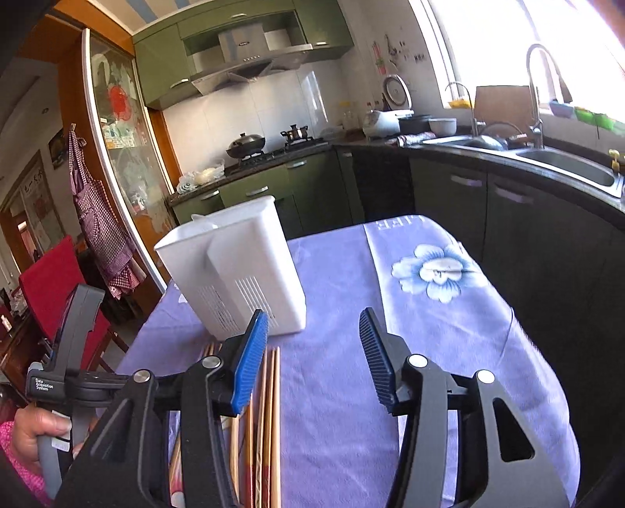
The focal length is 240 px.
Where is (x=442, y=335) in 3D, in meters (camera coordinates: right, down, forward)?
(0.141, 0.084, 0.221)

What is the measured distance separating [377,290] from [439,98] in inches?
56.90

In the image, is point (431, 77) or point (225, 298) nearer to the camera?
point (225, 298)

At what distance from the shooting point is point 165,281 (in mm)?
1197

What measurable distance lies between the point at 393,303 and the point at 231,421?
234mm

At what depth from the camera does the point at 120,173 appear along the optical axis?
96.4 cm

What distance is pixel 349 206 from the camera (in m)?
1.850

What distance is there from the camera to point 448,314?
0.796 feet

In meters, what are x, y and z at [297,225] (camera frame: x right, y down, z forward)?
(-0.103, -0.246, 1.828)

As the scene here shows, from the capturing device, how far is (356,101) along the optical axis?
1.883 meters

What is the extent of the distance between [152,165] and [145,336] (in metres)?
1.556

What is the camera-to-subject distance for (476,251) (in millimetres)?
660

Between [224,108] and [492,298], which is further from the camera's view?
[224,108]

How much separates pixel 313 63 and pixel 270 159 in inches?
46.75

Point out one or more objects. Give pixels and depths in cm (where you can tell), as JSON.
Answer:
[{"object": "chopsticks", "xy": [270, 410], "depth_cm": 19.9}, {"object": "holder", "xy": [238, 274], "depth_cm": 24.0}, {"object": "cloth", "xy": [449, 352], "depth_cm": 20.1}, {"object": "red chair", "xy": [51, 289]}, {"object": "wok", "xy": [246, 143], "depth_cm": 161.1}, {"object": "sink", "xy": [566, 164]}]

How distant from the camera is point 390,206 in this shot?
1.190m

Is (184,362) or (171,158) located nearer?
(184,362)

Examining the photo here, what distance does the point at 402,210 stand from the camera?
107.6cm
